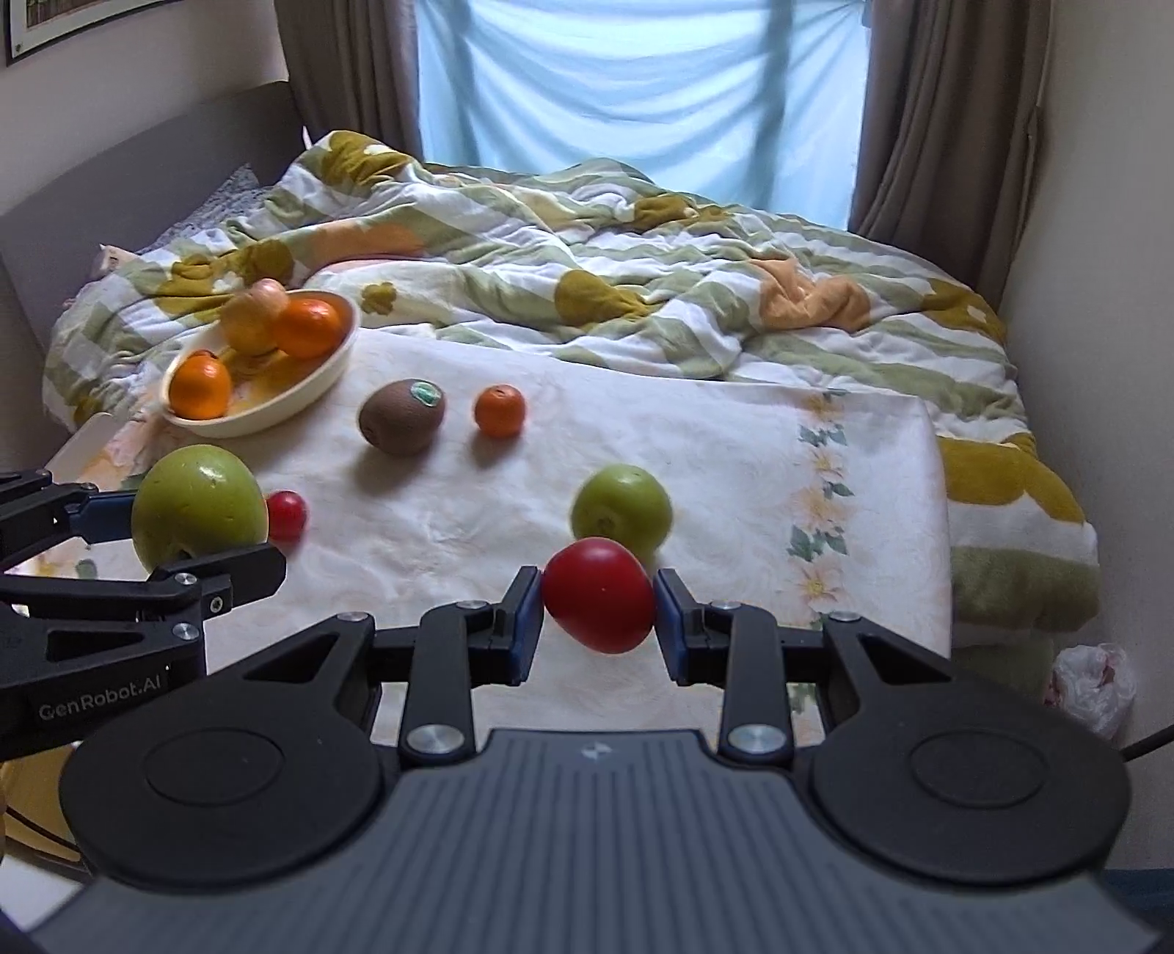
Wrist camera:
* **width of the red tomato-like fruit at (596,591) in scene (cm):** 3.0
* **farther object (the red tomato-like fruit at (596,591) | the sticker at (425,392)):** sticker
